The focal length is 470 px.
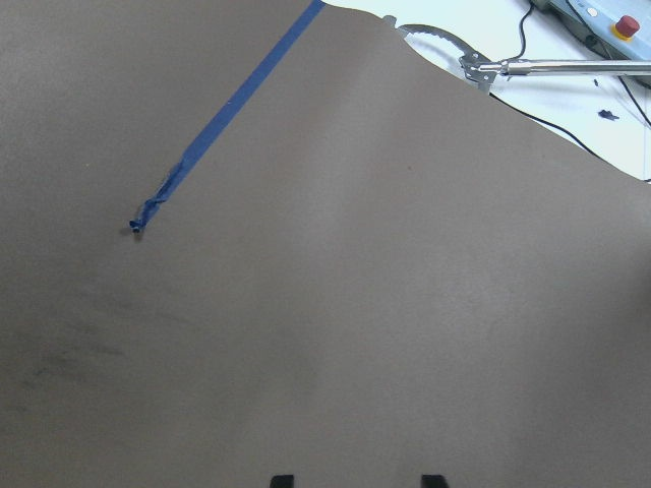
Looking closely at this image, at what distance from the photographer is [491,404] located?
0.855 ft

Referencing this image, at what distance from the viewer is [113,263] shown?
234 millimetres

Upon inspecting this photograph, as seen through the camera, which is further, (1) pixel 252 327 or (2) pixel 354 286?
(2) pixel 354 286

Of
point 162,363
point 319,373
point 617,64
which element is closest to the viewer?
point 162,363

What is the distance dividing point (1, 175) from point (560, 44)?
0.705 metres

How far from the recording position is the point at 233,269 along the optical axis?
25.1 centimetres

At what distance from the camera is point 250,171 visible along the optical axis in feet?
0.930

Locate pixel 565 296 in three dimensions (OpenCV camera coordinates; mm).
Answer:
(158, 33, 312)

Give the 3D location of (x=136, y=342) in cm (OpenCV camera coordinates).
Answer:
(-8.8, 4.4, 22.1)

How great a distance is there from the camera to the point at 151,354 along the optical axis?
220 millimetres

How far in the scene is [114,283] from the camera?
0.230 m

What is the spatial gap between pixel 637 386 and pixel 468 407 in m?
0.126

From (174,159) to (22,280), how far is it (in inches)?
3.95

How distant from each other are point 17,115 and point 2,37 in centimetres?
6.0

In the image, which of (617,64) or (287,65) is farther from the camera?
(617,64)

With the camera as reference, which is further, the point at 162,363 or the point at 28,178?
the point at 28,178

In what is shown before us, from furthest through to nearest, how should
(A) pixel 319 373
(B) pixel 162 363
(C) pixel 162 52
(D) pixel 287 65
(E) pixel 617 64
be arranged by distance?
(E) pixel 617 64 > (D) pixel 287 65 > (C) pixel 162 52 > (A) pixel 319 373 > (B) pixel 162 363

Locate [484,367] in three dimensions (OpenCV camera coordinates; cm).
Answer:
(9.0, 6.9, 27.0)

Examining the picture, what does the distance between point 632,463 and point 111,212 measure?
0.322 meters

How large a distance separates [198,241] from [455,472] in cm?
17.7

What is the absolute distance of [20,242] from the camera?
8.88 inches

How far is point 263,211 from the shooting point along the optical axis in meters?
0.273

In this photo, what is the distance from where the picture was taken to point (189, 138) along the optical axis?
28.1cm
